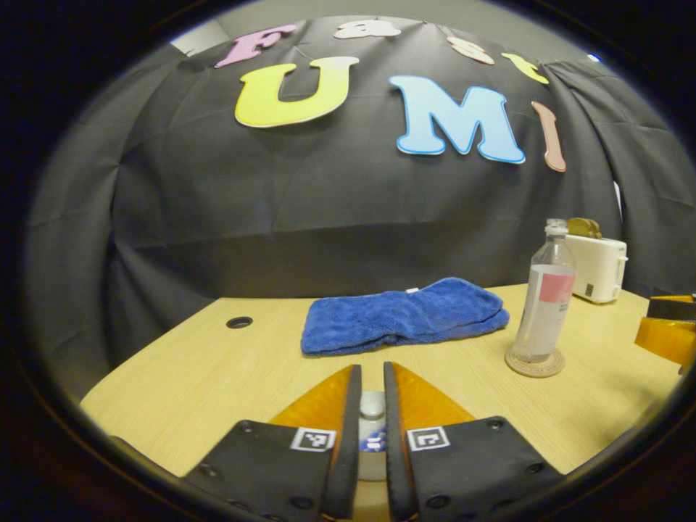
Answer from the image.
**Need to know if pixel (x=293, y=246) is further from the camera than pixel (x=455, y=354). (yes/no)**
yes

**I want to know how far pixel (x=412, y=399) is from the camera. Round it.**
In this image, the depth of pixel (x=412, y=399) is roughly 9 centimeters.

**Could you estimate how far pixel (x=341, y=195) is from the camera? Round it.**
Relative to the camera, pixel (x=341, y=195) sits at a depth of 48 centimeters.

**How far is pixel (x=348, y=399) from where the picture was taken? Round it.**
Pixel (x=348, y=399) sits 9 centimeters from the camera.

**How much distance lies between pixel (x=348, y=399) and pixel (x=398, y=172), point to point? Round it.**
As the crow flies, pixel (x=348, y=399) to pixel (x=398, y=172) is 50 centimeters.

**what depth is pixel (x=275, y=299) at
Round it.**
The distance from the camera to pixel (x=275, y=299) is 54 centimeters.

